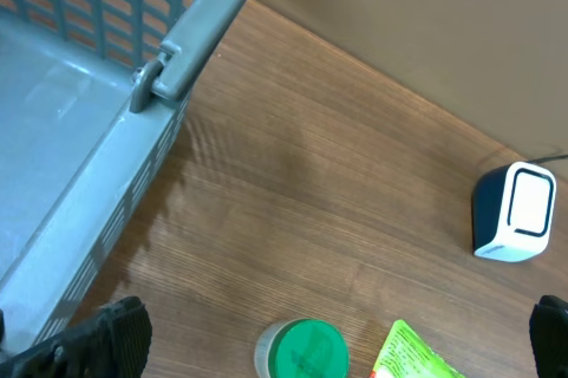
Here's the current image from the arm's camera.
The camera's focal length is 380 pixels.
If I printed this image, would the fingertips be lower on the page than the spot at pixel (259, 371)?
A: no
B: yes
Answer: A
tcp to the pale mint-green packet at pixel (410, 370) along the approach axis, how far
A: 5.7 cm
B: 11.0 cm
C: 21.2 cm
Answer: C
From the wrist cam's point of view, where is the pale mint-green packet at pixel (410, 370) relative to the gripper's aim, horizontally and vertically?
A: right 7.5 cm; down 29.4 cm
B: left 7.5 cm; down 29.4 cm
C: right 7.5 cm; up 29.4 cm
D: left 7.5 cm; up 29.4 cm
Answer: A
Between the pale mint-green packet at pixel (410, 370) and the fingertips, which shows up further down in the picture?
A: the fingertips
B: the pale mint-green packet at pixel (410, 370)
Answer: B
